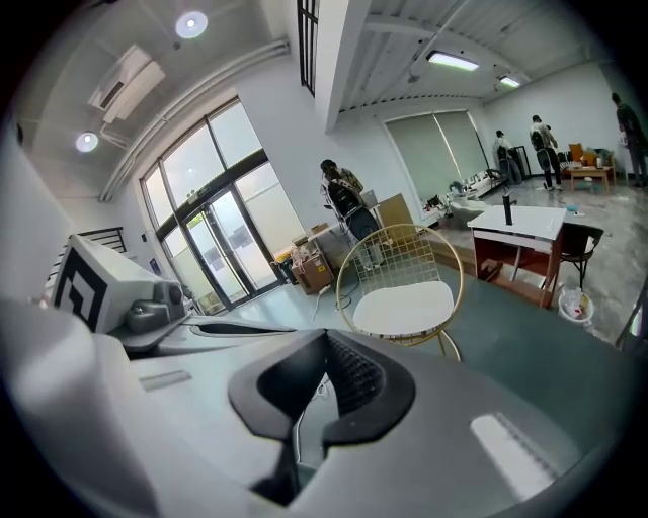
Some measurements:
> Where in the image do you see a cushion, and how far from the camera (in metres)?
404,306, 0.55 metres
